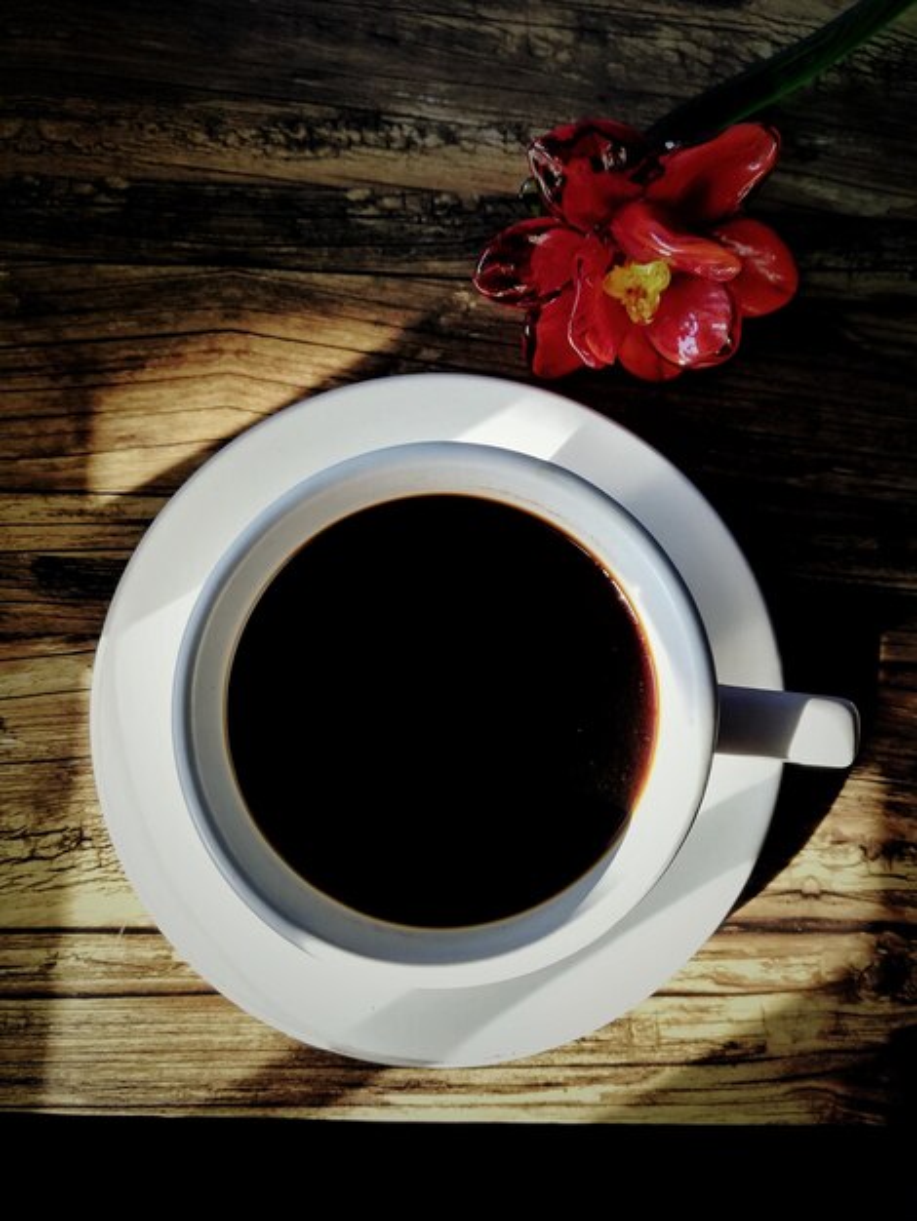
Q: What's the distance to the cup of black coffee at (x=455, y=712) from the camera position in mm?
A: 355
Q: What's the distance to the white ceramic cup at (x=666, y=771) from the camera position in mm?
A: 320
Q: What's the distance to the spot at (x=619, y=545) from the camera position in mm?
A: 318
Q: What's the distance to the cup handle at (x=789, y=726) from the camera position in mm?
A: 317
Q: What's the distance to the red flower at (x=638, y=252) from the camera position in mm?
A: 330
